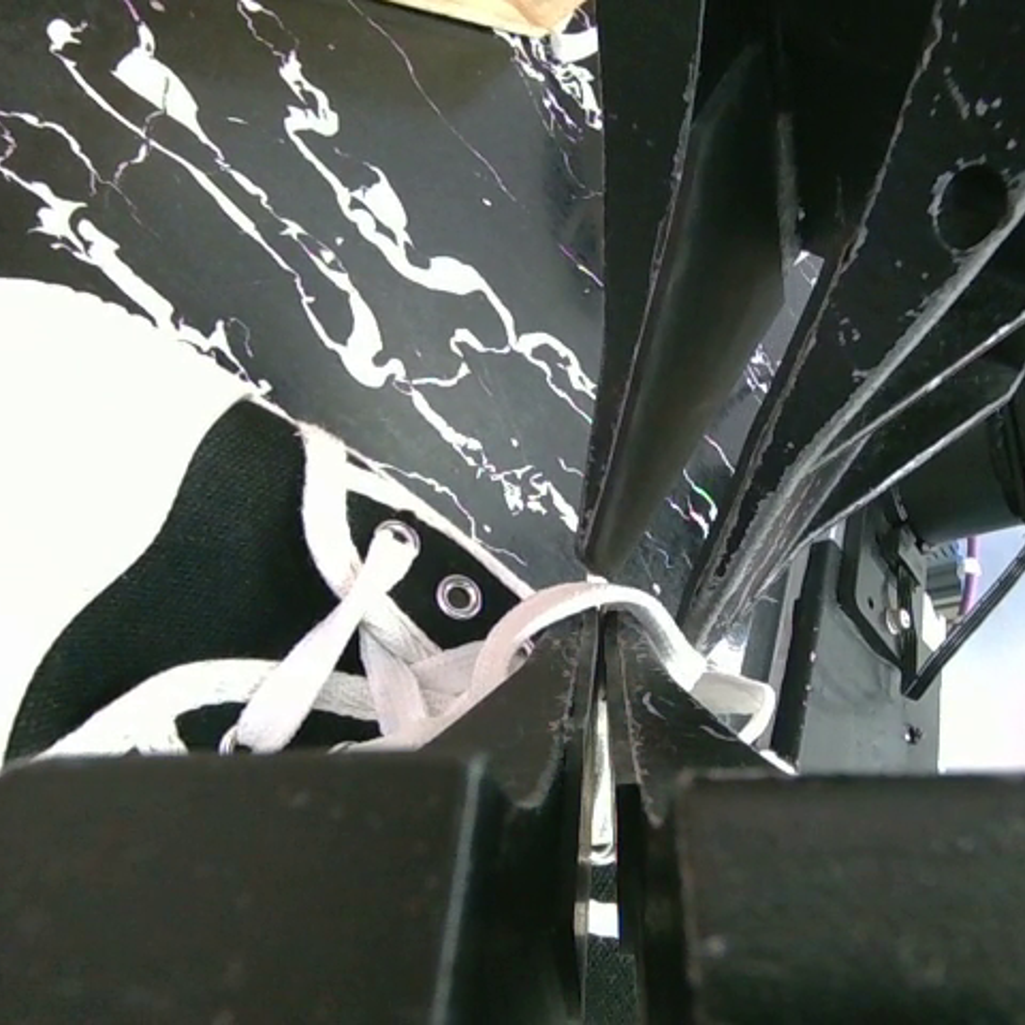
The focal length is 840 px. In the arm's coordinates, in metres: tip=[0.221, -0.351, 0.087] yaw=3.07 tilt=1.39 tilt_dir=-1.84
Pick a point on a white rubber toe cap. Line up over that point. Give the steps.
White rubber toe cap: pixel (16, 556)
Going straight down, the gripper lands at: (607, 627)
Offset right in the picture: about -0.083 m
Offset up in the picture: about -0.003 m
Picture right, in the arm's axes = (cos(yaw), sin(yaw)) = (cos(3.07), sin(3.07)) = (-0.997, 0.072)
Picture up, in the arm's axes = (-sin(yaw), cos(yaw)) = (-0.072, -0.997)
Move = offset right * picture right + offset up * picture up = -0.083 * (-0.997, 0.072) + (-0.003) * (-0.072, -0.997) = (0.083, -0.003) m
New position = tip + move = (0.221, -0.351) + (0.083, -0.003) = (0.304, -0.354) m
Distance to move = sqrt(0.083^2 + (-0.003)^2) = 0.083 m
Lined up to begin with (within 0.02 m)? 0.083 >= 0.02, so no
